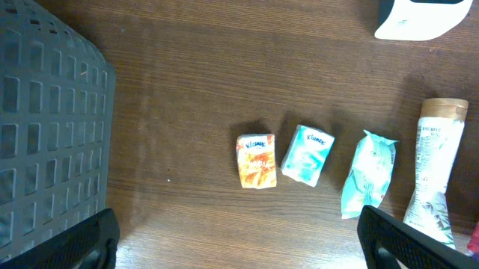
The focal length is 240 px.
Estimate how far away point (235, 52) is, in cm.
36.6
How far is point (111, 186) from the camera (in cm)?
38.5
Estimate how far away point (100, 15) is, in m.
0.372
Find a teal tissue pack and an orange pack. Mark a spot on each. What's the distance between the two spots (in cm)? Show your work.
Teal tissue pack: pixel (311, 142), depth ≈ 33.8 cm
Orange pack: pixel (255, 145), depth ≈ 34.5 cm
Offset across the image ≈ 7.8 cm
Depth offset = 34.5 − 33.8 = 0.7 cm
Distance = √(offset across the image² + depth offset²) = √(7.8² + 0.7²) = 7.8 cm
